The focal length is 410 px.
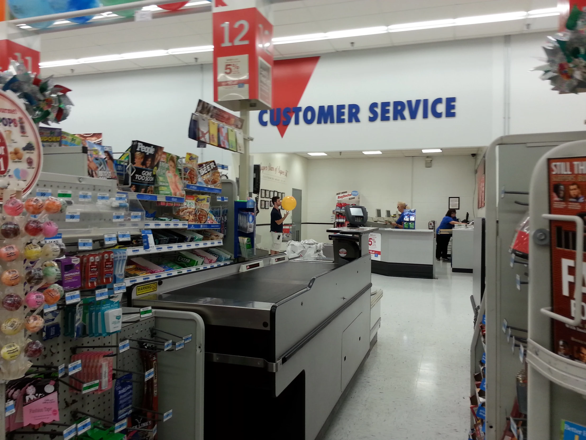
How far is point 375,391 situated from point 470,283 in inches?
219

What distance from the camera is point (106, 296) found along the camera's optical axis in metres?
1.57

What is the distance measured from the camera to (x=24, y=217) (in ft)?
4.03

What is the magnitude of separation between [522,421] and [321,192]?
511 inches

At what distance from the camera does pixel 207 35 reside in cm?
750

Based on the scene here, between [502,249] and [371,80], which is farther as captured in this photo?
[371,80]

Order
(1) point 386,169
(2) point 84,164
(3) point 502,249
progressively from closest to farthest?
(3) point 502,249
(2) point 84,164
(1) point 386,169

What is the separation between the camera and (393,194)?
13484 mm

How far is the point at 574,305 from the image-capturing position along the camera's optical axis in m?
1.06

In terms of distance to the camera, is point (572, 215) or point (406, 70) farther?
point (406, 70)

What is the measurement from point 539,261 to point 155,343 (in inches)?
62.2

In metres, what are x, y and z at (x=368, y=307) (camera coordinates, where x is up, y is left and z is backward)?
(-0.86, -0.74, -4.05)

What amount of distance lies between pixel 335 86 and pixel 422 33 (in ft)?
5.74

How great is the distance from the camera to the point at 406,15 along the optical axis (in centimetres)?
660

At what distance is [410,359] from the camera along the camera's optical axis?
4.14 m

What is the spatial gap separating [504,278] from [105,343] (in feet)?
5.41

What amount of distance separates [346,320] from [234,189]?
60.3 inches

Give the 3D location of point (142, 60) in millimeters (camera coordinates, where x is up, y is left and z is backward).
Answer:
(3362, 3172, -8750)

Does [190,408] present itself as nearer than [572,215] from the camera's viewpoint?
No

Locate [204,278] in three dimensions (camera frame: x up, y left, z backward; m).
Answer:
(-0.39, 0.59, -2.76)

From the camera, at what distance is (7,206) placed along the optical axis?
116 centimetres

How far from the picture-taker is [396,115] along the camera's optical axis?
7422 mm

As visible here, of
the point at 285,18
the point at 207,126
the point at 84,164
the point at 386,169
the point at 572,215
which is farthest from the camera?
the point at 386,169
